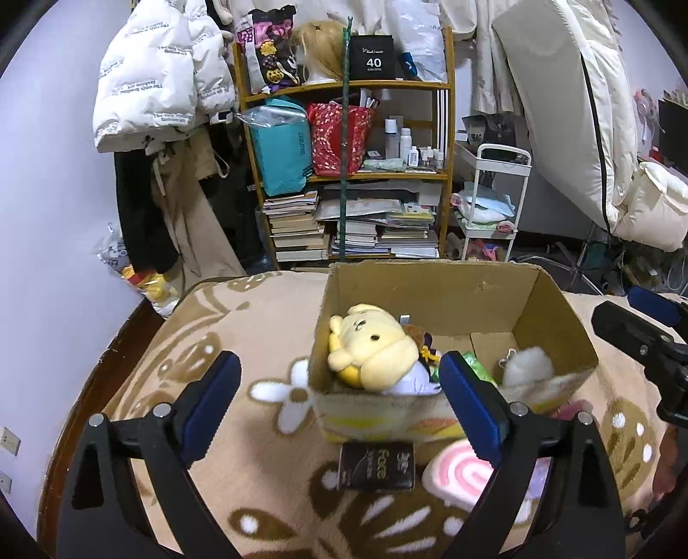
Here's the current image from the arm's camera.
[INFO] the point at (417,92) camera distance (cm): 84.0
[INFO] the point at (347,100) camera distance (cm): 65.3
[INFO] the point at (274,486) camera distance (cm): 18.3
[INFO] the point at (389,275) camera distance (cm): 26.7
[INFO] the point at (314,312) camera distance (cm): 36.7
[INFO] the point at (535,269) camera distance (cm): 24.3
